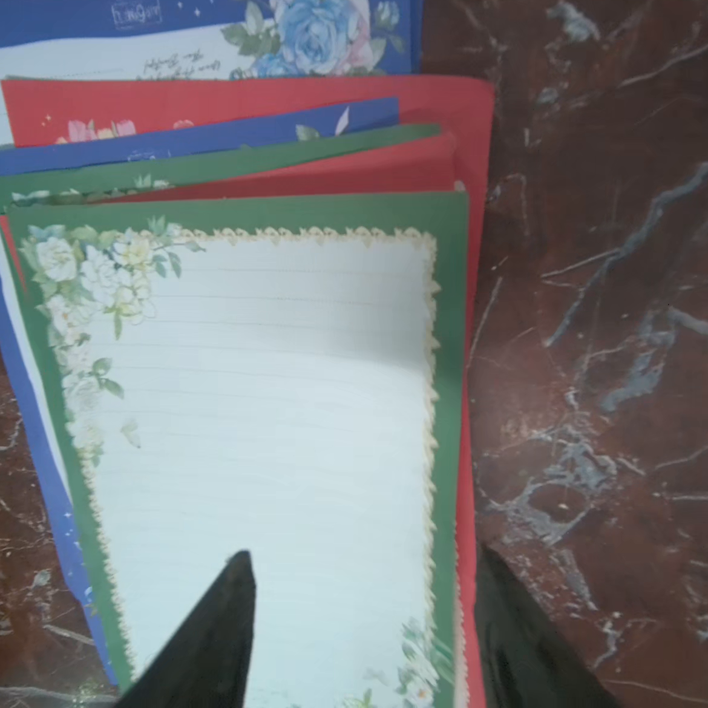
The red sheet near [451, 101] — how much sideways and how much up or down to line up?
1: left by 0.03 m, down by 0.09 m
2: right by 0.03 m, up by 0.09 m
3: left by 0.03 m, up by 0.09 m
4: right by 0.03 m, down by 0.09 m
2
Report the distance the red sheet near [451, 101] lies ahead of the fingertips along the gripper's heading.
1: 0.77 m
2: 0.17 m
3: 0.36 m
4: 0.08 m
4
